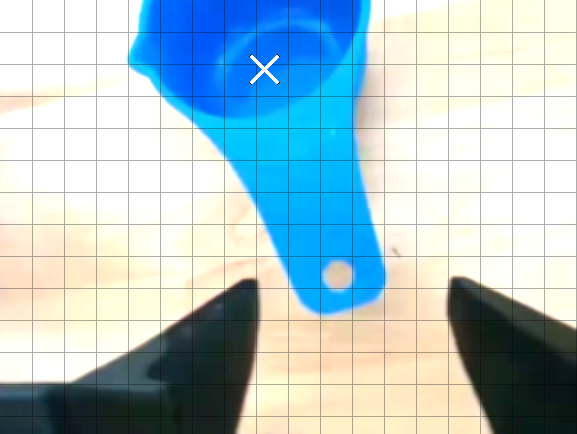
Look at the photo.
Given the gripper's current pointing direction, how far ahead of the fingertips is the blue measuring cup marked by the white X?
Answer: 3.9 in
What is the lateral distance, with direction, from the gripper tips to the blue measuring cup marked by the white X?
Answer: left 1.2 in
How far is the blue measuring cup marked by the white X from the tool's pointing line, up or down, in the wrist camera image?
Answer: up 2.3 in
